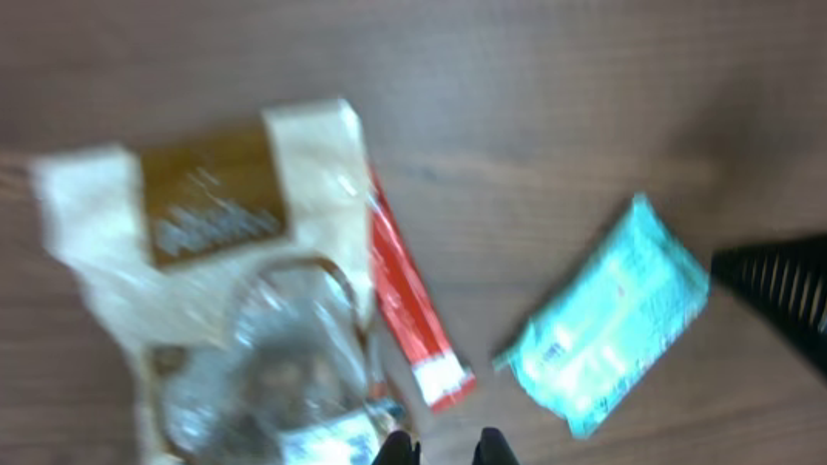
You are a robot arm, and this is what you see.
Which arrow key, left or right, moves a cursor on this image from the green packet near [602, 331] toward the tan Pantree pouch?
A. right B. left
Answer:
B. left
Using top-left origin pixel coordinates, which of the tan Pantree pouch or the green packet near [602, 331] has the minimum vertical coordinate?
A. the green packet B. the tan Pantree pouch
Answer:
B. the tan Pantree pouch
Which way in the image would the tan Pantree pouch need to slide to cover the green packet near [602, 331], left or right?
A. right B. left
Answer:
A. right
If the picture loses rows of pixels from its top, does the tan Pantree pouch outlast the green packet near [602, 331]?
A. yes B. no
Answer:
B. no
